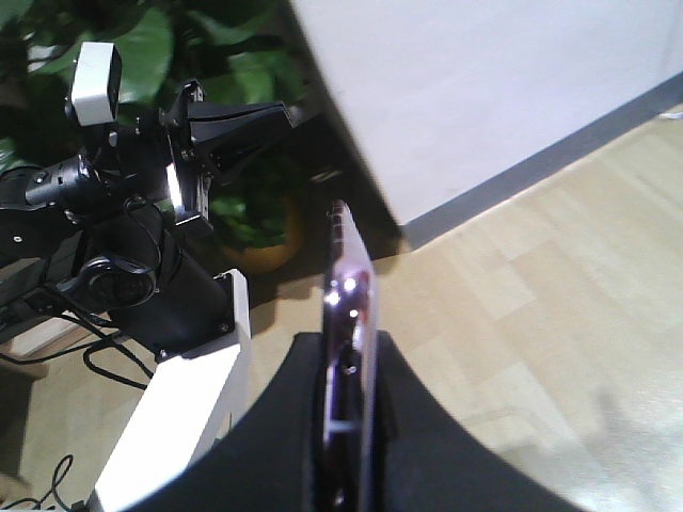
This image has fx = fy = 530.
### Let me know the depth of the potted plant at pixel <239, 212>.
121.4 cm.

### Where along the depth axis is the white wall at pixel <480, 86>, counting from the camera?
123.0 cm.

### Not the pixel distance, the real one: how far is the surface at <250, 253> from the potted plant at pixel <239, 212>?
39.5 cm.

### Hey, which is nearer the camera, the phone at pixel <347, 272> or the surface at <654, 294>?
The phone at pixel <347, 272>.

